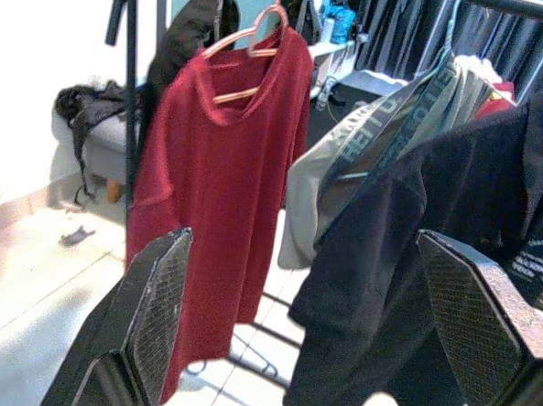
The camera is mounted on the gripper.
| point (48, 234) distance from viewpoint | 1.196 meters |
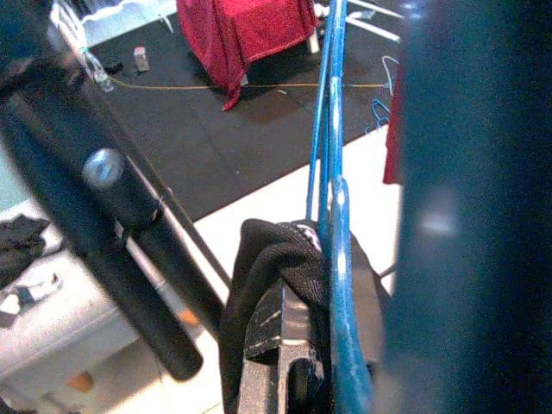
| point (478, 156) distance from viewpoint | 0.064 meters |
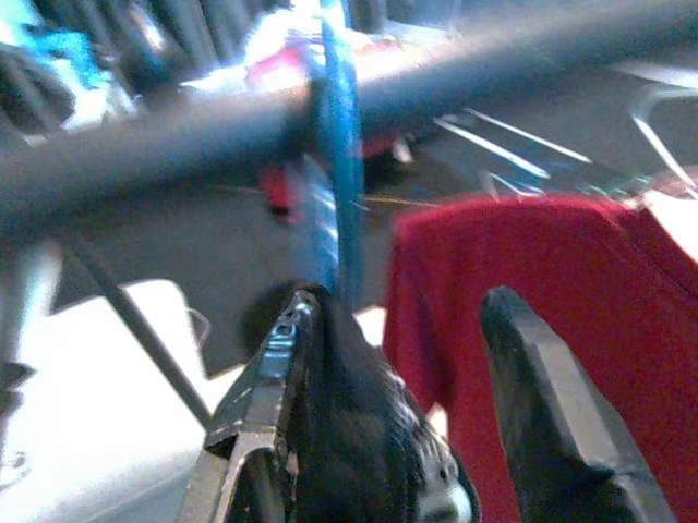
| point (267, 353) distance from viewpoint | 0.085 meters |
